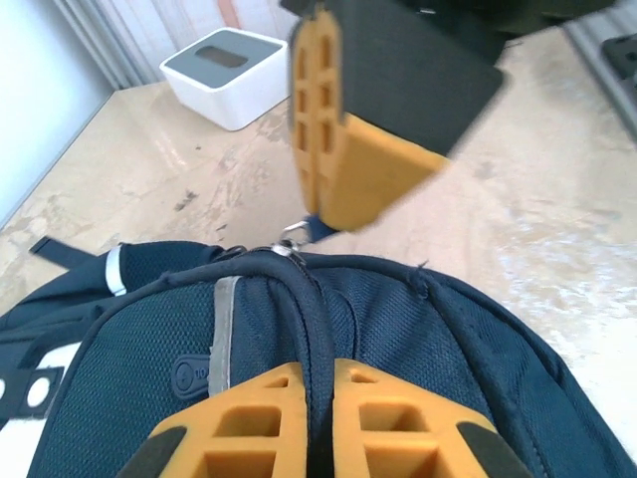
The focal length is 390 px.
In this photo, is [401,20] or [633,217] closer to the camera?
[401,20]

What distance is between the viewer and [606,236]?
0.914 feet

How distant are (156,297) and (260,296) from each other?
0.153 ft

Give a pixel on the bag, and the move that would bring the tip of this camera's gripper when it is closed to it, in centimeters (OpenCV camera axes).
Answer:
(264, 329), offset (-1.5, -0.7, 2.0)

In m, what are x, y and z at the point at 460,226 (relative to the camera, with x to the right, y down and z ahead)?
(0.120, -0.008, 0.317)

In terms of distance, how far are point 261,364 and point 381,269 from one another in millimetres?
55

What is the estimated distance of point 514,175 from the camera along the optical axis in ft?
1.108

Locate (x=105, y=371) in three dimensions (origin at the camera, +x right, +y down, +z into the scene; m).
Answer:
(-0.071, 0.046, 0.131)

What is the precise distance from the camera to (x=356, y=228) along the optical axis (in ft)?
0.429

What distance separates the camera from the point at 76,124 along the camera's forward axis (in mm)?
705

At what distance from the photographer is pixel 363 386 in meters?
0.076

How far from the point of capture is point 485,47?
0.381ft

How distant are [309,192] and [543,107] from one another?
361mm

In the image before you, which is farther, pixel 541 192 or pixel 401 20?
pixel 541 192

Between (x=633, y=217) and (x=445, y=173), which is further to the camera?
(x=445, y=173)

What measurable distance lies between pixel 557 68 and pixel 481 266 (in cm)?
28.5

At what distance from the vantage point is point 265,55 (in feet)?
1.603

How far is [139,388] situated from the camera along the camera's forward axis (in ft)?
0.411
